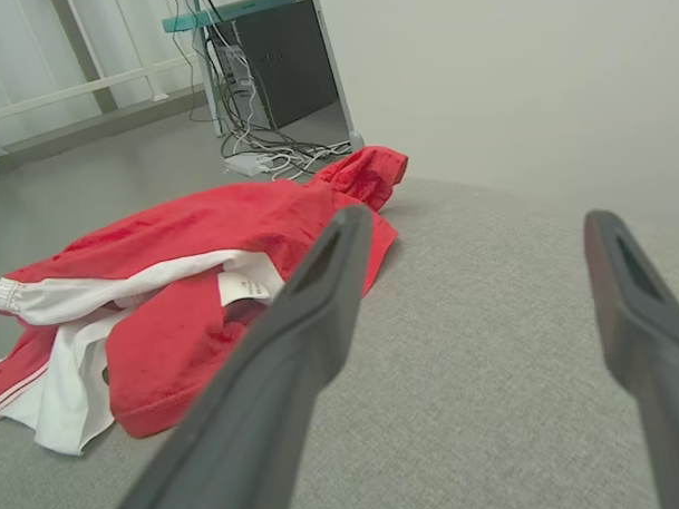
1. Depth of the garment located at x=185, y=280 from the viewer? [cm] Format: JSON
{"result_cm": 40}
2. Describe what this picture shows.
A red and white garment lies crumpled on a grey surface in front of two dark gripper fingers, with tangled cables and a dark box-like object on the floor behind it.
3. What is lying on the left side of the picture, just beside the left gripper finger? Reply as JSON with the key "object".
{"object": "crumpled garment"}
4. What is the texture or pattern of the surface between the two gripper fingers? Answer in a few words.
speckled grey, like woven fabric
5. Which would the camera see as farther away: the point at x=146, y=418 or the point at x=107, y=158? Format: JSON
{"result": "point at x=107, y=158"}
